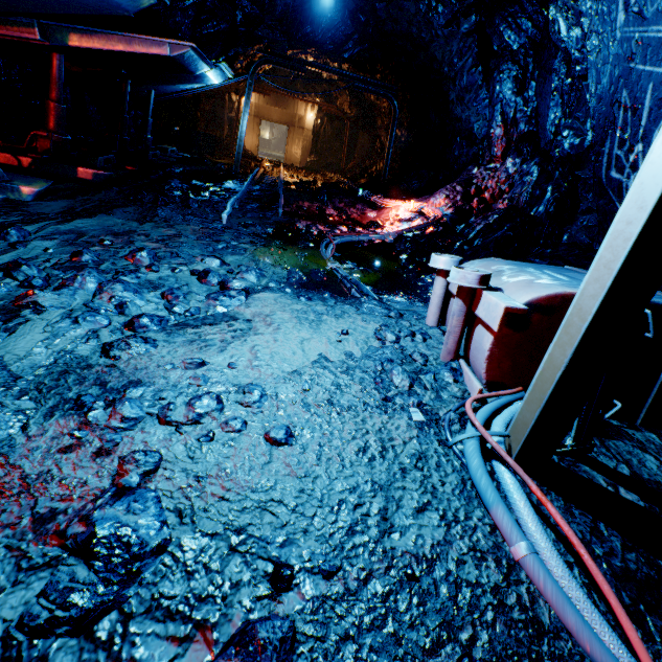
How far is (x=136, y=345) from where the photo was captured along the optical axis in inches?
75.1

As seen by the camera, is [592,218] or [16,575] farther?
[592,218]

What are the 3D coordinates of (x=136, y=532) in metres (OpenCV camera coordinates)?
(-0.59, 0.62, 1.02)

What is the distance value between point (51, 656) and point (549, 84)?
7743mm

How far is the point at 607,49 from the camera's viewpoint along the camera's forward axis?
8.95ft

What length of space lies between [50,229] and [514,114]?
26.1 feet

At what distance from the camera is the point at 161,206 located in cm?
496

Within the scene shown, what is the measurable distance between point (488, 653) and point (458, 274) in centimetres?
183

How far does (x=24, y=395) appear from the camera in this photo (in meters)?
1.48

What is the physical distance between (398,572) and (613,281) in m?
1.25

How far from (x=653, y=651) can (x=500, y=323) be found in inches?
53.1

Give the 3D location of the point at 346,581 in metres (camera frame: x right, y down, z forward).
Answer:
(0.05, 0.79, 1.05)

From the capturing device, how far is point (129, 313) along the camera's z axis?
228 centimetres

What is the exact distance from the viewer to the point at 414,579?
1.08 metres

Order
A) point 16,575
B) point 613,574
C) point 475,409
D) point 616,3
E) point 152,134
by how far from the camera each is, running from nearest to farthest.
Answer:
point 16,575, point 613,574, point 475,409, point 616,3, point 152,134

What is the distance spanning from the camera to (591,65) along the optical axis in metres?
2.97

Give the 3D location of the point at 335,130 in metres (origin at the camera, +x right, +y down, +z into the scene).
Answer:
(0.28, -12.94, 21.56)

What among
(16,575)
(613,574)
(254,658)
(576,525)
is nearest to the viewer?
(254,658)

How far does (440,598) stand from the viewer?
105 centimetres

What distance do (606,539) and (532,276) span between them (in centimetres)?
161

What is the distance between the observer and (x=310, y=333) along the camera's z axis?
2.47m

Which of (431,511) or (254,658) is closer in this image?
(254,658)

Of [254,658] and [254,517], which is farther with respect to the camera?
[254,517]
